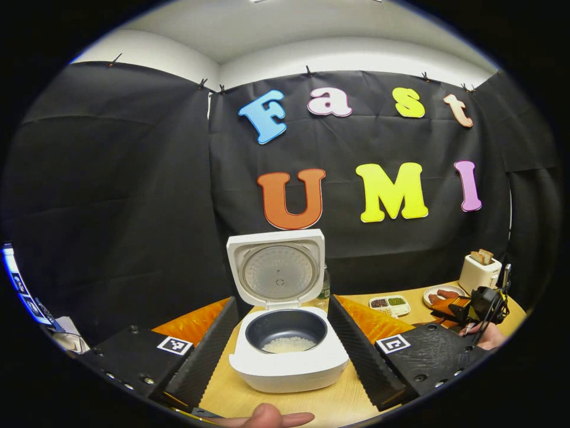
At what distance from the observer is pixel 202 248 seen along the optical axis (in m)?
0.810

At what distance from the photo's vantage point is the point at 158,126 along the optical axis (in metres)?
0.630

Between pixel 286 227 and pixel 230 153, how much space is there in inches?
20.39

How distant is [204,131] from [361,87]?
35.07 inches

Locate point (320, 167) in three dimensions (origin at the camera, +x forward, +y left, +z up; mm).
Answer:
(830, -163, 238)

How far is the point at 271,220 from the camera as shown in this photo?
2.912ft

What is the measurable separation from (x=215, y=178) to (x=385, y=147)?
0.861m

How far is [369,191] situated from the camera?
2.540ft

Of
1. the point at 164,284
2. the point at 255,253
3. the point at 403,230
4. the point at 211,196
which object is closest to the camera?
the point at 255,253

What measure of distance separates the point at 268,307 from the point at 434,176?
36.80 inches

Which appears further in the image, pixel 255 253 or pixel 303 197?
pixel 303 197

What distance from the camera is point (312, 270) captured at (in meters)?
0.440

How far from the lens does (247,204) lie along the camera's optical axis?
2.976 feet

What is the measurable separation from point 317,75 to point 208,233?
1.126 meters

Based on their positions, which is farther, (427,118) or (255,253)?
(427,118)

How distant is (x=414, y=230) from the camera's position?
722 mm

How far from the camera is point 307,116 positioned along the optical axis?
0.821 m

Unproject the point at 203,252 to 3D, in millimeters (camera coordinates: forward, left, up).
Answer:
(814, 379, -203)

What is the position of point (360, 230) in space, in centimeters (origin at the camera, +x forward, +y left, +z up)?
(78.2, -32.9, -8.1)

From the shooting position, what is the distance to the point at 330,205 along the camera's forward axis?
82.0 centimetres

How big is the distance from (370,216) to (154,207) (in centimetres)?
91.3

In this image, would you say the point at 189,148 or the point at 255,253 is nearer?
the point at 255,253

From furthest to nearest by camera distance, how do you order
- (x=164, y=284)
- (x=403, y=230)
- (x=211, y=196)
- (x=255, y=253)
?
(x=211, y=196), (x=403, y=230), (x=164, y=284), (x=255, y=253)
